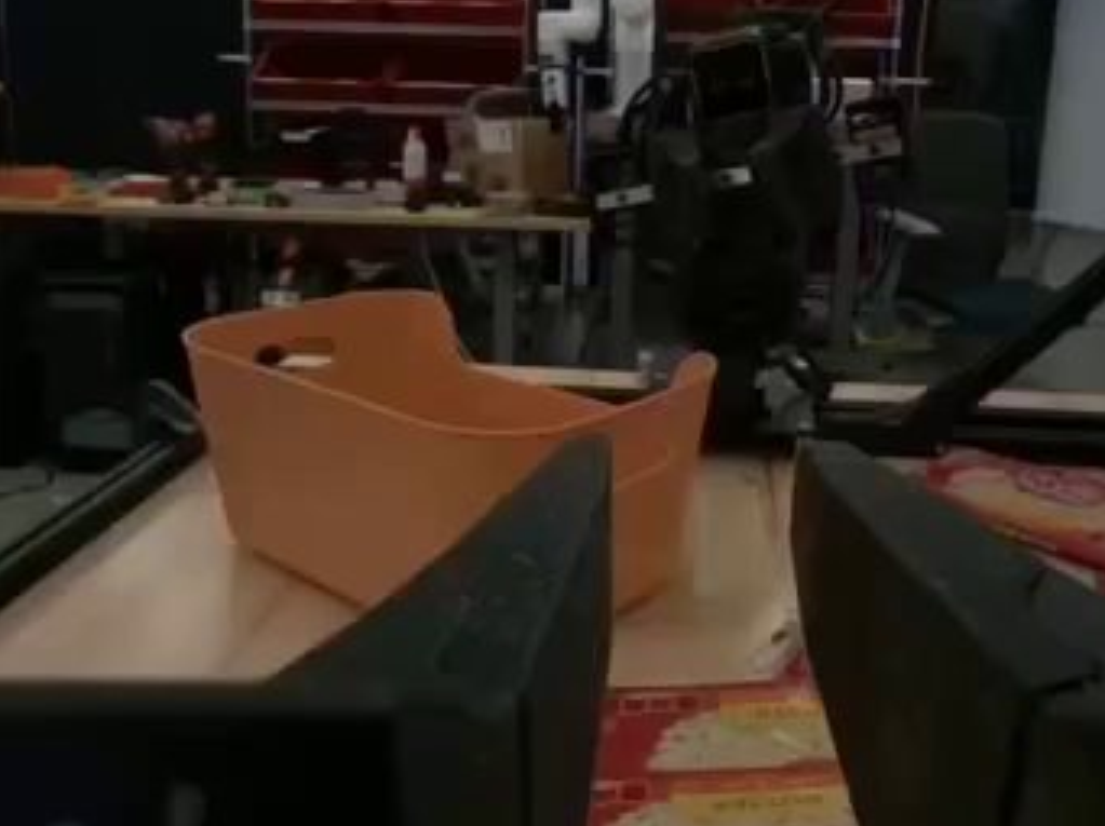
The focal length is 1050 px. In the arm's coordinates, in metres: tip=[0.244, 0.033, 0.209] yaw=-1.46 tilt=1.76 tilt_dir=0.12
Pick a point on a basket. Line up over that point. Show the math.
Basket: at (374, 445)
Spot straight below the gripper: below the picture
Error right in the picture ≈ -0.126 m
Error up in the picture ≈ 0.370 m
Picture right, in the arm's axes = (cos(yaw), sin(yaw)) = (cos(-1.46), sin(-1.46)) = (0.111, -0.994)
Picture up, in the arm's axes = (-sin(yaw), cos(yaw)) = (0.994, 0.111)
Move = error right × picture right + error up × picture up = -0.126 × (0.111, -0.994) + 0.370 × (0.994, 0.111) = (0.354, 0.166) m
Target = tip + move = (0.244, 0.033) + (0.354, 0.166) = (0.598, 0.199) m
Length of the move = √(0.354² + 0.166²) = 0.391 m
Lined up already (within 0.02 m)? 0.391 ≥ 0.02, so no
